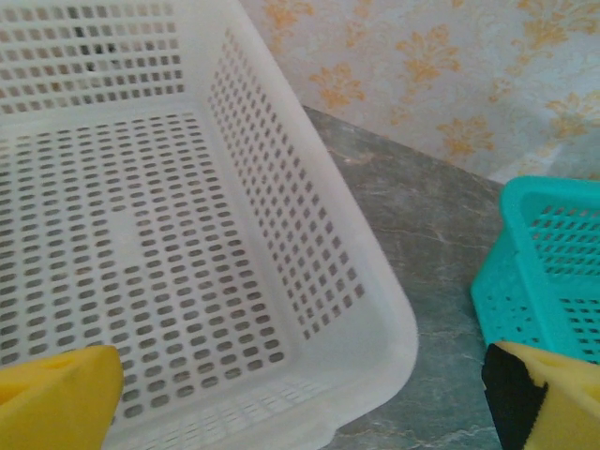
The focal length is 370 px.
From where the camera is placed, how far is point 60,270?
26.4 cm

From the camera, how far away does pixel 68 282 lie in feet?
0.855

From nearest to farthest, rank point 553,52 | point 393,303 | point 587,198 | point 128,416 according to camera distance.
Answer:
1. point 393,303
2. point 128,416
3. point 587,198
4. point 553,52

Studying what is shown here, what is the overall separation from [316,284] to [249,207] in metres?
0.100

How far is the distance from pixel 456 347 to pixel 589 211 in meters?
0.140

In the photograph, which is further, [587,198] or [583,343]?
[583,343]

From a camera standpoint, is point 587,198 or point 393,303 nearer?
point 393,303

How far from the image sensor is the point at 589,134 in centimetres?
33.2

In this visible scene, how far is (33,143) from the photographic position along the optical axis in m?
0.317

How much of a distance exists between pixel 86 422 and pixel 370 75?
358 millimetres

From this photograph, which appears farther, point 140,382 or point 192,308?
point 192,308

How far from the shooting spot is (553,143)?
1.147ft

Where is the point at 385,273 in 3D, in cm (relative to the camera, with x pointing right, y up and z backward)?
(4.7, -2.5, -19.1)

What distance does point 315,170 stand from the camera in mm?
227

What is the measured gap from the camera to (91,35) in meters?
0.299

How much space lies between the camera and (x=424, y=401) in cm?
26.3

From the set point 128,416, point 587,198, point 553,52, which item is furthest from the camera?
point 553,52

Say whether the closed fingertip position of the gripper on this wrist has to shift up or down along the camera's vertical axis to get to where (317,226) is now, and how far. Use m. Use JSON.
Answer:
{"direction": "up", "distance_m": 0.034}

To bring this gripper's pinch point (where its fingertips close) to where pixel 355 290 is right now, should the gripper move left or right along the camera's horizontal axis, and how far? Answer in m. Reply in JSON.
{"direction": "right", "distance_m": 0.032}

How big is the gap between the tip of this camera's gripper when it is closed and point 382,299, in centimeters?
10.2

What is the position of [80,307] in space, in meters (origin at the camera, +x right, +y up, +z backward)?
(-0.149, -0.056, -0.253)

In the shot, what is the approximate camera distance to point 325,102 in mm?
398

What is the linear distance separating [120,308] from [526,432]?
0.821 feet

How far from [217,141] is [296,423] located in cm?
26.6

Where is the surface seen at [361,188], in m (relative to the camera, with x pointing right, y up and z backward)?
(0.064, 0.036, -0.357)

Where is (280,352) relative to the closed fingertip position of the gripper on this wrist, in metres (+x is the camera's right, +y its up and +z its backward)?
(-0.012, -0.056, -0.168)

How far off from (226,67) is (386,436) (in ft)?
1.020
